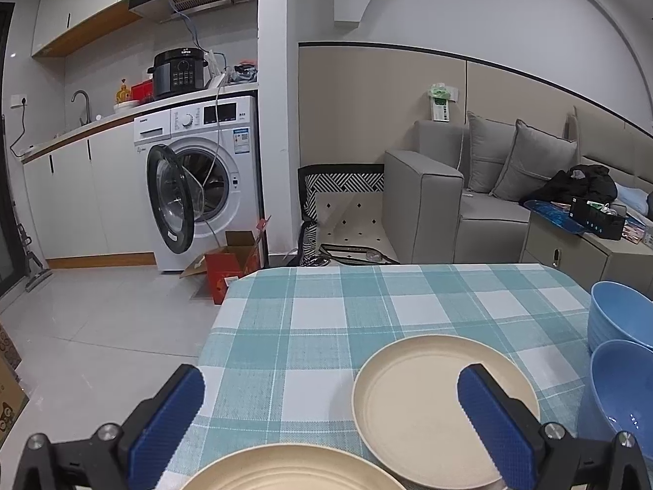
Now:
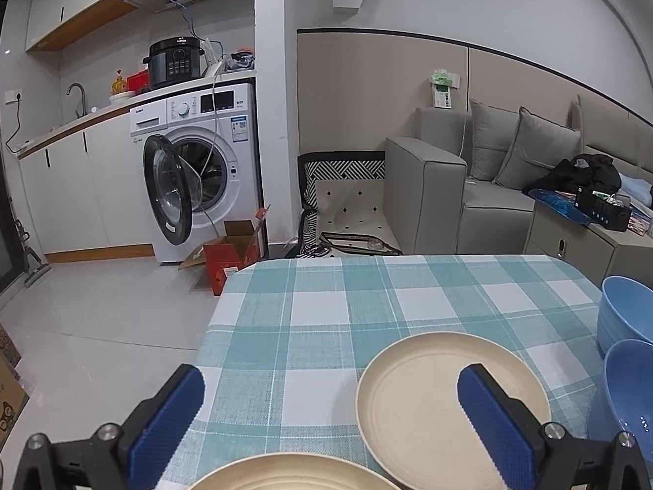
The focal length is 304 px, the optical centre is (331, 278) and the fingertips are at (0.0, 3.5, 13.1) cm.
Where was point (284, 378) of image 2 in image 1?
[284, 377]
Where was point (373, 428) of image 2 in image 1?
[368, 423]
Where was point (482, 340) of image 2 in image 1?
[474, 342]
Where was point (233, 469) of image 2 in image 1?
[234, 460]
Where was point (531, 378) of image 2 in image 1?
[521, 378]
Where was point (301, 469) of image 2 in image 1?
[299, 459]
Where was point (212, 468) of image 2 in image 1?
[213, 458]
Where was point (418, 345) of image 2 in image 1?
[413, 347]
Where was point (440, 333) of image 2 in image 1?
[433, 336]
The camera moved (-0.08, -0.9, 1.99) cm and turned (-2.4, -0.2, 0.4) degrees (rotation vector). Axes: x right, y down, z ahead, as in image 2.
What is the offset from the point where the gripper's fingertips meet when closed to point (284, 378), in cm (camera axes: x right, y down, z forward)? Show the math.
Match in image 1: (284, 377)
Lens distortion: too large to triangulate
Depth ≈ 30.1 cm
Right of the camera ≈ -4.9 cm
Down from the camera ≈ 10.4 cm
Offset = (right, down, depth) - fingertips = (-4.9, 10.4, 30.1) - (0.0, 3.5, 13.1) = (-4.9, 6.9, 17.0) cm
Between the fingers? no
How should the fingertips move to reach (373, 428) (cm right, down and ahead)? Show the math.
Match in image 1: (368, 423)
Lens distortion: significant, but it mostly cancels in the depth
Corrected for the turn = (368, 423) rotated by (2.4, 0.2, -0.4) degrees = (369, 407)
Parallax in y = 407 - 428 = -21 px
Pixels from centre = 407 - 278 = 129 px
Depth = (focal length * move down - pixels from centre * move ahead) / parallax = (304 * (-0.9) - 129 * 1.99) / (-21) = (-273.6 - 256.71) / (-21) = -530.31 / (-21) = 25.3 cm
Right of the camera ≈ 3.8 cm
Down from the camera ≈ 13.8 cm
Offset = (right, down, depth) - fingertips = (3.8, 13.8, 25.3) - (0.0, 3.5, 13.1) = (3.8, 10.3, 12.2) cm
Between the fingers? no
